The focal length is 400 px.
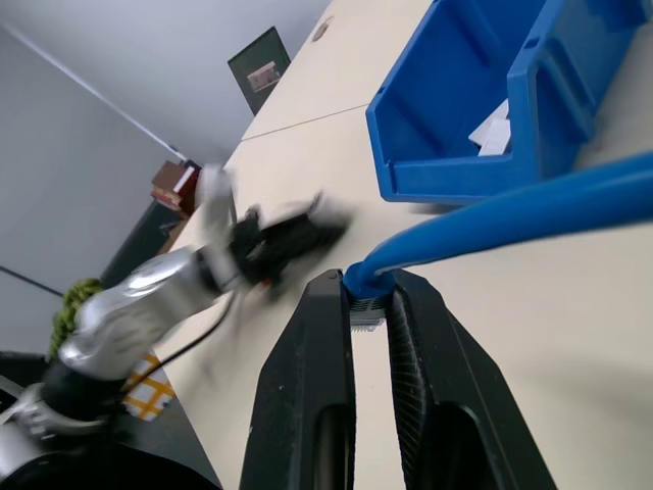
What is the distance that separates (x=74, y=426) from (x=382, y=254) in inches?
14.42

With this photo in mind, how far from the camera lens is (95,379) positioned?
327 mm

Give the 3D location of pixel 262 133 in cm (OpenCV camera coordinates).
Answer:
(-10.2, -19.4, 69.7)

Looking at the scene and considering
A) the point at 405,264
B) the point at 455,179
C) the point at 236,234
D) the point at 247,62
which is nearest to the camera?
the point at 405,264

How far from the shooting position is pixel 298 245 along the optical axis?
0.347m

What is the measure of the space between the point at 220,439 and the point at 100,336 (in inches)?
4.94

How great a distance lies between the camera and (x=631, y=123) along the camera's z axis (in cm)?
21.7

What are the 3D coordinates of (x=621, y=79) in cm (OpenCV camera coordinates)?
(17.4, -9.6, 23.1)

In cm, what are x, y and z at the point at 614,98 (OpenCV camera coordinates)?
(16.8, -8.4, 22.8)

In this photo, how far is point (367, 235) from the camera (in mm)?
324

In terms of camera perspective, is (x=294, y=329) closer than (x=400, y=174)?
Yes

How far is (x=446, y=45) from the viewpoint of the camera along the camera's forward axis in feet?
0.920

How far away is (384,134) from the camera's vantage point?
263mm

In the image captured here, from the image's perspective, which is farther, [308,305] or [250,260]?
[250,260]

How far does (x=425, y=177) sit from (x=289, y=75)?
0.626 meters

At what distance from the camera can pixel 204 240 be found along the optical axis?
32.9 centimetres

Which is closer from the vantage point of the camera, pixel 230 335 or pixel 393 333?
pixel 393 333

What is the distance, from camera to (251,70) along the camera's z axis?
1.160 metres

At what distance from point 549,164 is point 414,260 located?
0.166 meters

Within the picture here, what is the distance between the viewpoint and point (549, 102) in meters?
0.185

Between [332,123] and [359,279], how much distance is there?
0.448 metres

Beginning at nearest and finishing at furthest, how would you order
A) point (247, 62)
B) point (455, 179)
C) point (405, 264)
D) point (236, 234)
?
1. point (405, 264)
2. point (455, 179)
3. point (236, 234)
4. point (247, 62)

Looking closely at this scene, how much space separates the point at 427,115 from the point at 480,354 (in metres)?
0.241
